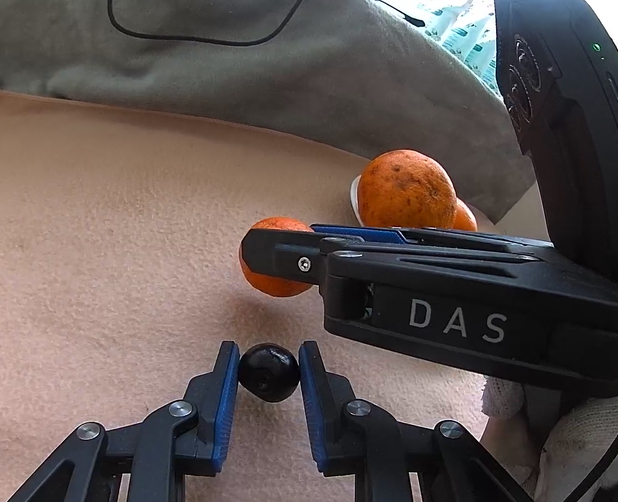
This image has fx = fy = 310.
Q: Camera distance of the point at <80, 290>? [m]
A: Approx. 0.117 m.
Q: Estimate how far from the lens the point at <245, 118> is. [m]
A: Approx. 0.271 m.
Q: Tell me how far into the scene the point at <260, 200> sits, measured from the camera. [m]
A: Approx. 0.227 m.
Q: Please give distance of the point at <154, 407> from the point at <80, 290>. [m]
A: Approx. 0.068 m.
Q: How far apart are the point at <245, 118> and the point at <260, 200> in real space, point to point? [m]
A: Approx. 0.103 m.
